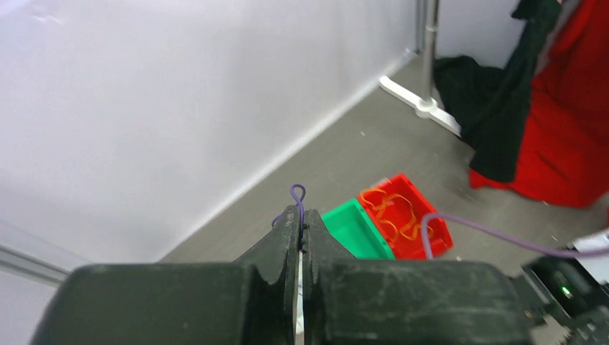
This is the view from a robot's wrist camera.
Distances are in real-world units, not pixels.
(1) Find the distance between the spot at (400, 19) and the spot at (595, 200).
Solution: 68.3 centimeters
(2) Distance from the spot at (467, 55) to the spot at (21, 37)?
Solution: 104.0 centimeters
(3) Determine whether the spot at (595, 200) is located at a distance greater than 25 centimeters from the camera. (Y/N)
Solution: Y
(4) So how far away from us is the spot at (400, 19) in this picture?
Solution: 94.3 centimeters
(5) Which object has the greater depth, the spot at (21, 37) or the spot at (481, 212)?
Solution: the spot at (481, 212)
